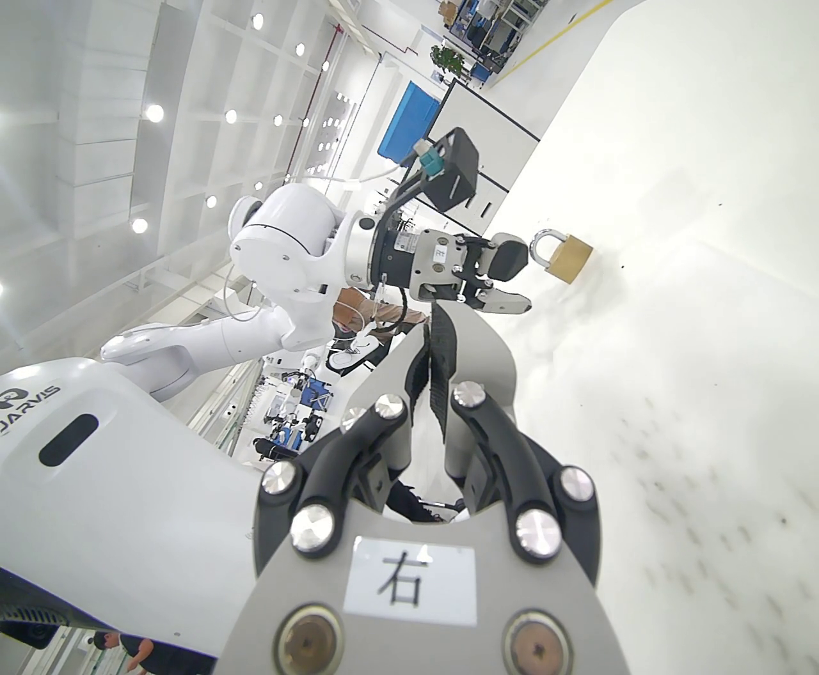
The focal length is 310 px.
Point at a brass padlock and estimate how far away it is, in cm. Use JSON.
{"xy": [570, 256], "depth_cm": 31.2}
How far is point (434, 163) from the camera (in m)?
0.219
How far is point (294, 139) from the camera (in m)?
5.671
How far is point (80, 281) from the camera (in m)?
3.140
